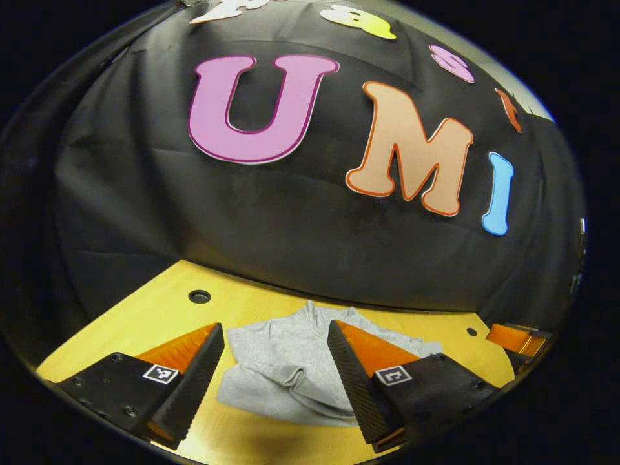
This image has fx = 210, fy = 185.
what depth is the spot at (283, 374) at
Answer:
About 25.0 cm
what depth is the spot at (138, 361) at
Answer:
About 5.2 cm
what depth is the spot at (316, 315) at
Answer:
About 42.1 cm
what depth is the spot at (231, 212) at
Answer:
About 42.3 cm
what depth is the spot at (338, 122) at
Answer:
About 35.0 cm
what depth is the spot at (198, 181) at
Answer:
About 39.2 cm
